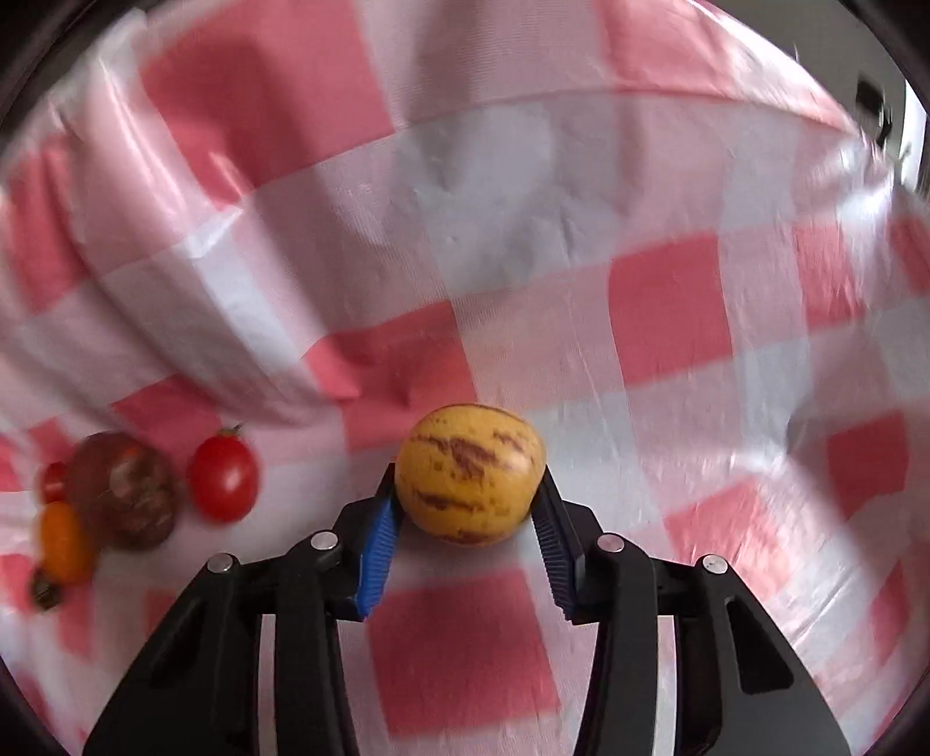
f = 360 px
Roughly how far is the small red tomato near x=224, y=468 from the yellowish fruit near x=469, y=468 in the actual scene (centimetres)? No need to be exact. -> 9 centimetres
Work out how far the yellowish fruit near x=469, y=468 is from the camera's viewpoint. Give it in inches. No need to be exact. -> 4 inches
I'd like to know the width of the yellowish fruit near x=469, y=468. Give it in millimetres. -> 40 millimetres
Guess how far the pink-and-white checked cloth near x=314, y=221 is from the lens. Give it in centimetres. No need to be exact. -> 8 centimetres
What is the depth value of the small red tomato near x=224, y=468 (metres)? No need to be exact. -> 0.11 metres
